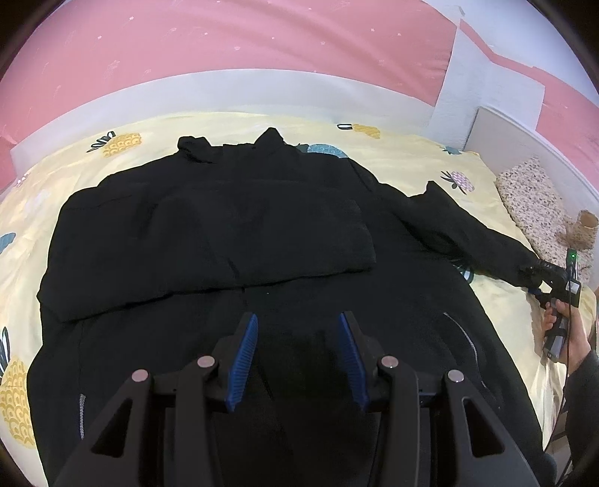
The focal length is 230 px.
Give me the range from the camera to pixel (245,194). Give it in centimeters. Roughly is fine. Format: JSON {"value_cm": 23}
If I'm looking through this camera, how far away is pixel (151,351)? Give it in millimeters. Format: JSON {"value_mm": 130}
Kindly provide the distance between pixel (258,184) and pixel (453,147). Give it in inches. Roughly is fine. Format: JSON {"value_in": 42}
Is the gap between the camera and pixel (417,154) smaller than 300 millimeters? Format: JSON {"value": false}
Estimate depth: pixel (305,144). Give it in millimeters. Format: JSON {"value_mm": 485}
